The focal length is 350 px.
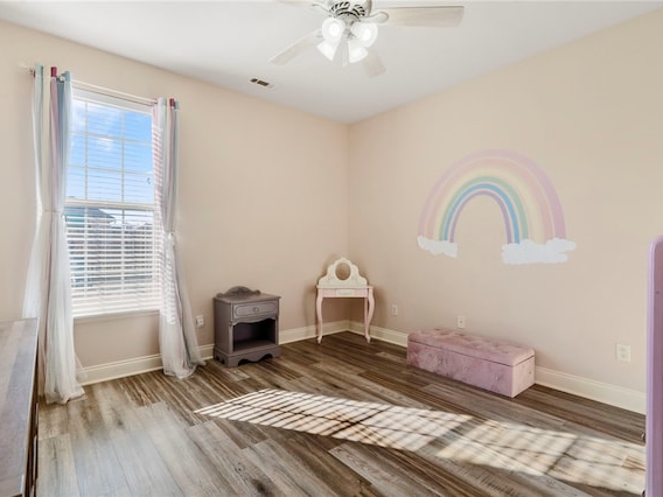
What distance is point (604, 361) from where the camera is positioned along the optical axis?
2.67 metres

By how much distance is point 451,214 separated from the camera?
3.59 meters

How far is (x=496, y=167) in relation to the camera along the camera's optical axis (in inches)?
128

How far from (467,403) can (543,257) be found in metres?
1.37

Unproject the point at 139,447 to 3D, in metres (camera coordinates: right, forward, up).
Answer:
(-1.11, 1.97, -1.15)

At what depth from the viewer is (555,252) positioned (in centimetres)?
289

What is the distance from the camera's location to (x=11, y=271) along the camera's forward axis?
2.49m

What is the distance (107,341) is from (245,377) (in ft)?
3.96

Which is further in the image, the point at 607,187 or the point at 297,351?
the point at 297,351

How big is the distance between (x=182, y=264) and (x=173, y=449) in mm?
1652

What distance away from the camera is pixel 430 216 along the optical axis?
3.78 m

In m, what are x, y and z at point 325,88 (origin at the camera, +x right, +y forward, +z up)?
(-0.07, 3.58, 1.66)

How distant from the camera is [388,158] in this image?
4.23m

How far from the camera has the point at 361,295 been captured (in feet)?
13.5

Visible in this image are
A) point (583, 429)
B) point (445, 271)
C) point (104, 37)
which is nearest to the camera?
point (583, 429)

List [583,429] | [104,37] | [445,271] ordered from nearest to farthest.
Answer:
1. [583,429]
2. [104,37]
3. [445,271]

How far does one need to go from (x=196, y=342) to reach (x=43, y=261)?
1.36 metres

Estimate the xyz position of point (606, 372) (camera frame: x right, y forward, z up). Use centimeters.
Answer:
(205, 265, -93)

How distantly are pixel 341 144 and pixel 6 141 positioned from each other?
3.41m

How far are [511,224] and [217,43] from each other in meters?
2.93

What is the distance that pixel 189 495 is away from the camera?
1612 millimetres

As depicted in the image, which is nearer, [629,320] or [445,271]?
[629,320]

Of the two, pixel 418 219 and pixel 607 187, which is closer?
pixel 607 187
